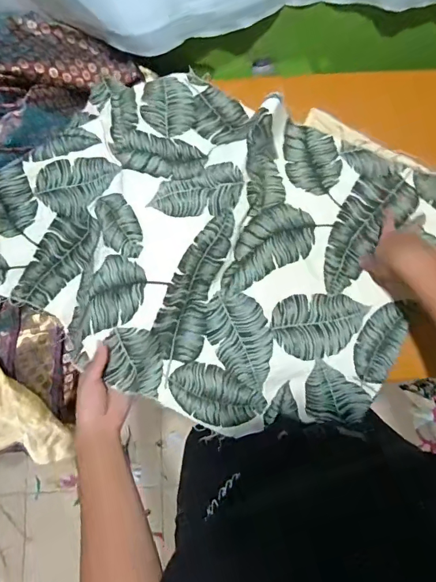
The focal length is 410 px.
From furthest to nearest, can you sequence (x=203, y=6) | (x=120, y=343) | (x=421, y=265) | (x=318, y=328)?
1. (x=203, y=6)
2. (x=318, y=328)
3. (x=120, y=343)
4. (x=421, y=265)

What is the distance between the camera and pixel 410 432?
1.28 metres

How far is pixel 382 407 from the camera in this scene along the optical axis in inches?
50.56

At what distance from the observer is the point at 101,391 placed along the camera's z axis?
0.53m

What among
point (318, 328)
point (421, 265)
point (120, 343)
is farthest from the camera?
point (318, 328)

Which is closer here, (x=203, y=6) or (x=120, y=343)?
(x=120, y=343)

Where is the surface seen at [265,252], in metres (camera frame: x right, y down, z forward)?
(0.072, -0.063, 0.605)

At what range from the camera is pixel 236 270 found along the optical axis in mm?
606

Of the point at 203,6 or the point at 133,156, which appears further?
the point at 203,6

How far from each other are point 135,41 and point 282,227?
18.14 inches

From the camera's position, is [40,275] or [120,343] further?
[40,275]

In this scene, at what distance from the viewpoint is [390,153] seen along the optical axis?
2.014ft

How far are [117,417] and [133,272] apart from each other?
0.593 feet

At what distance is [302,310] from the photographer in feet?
1.95

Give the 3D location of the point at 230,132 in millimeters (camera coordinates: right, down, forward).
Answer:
(21, -252, 609)

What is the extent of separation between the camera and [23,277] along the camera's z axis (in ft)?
2.01

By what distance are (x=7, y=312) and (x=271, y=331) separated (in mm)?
436

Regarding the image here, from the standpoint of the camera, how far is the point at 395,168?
616 mm

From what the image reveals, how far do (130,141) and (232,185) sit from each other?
0.18 meters

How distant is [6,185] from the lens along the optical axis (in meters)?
0.60

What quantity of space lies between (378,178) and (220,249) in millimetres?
281

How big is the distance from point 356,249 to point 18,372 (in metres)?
0.58

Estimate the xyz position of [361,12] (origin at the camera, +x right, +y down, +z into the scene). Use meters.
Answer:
(0.309, -0.600, 0.799)
